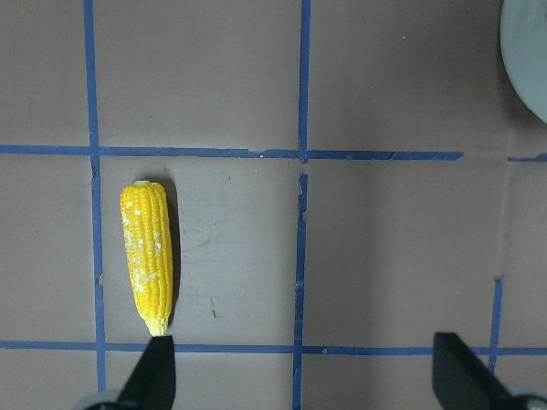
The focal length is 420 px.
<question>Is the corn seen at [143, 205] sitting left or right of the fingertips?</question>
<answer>Left, as far as I can tell.</answer>
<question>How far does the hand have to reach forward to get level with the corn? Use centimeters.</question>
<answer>Roughly 29.1 centimetres ahead of the tips.</answer>
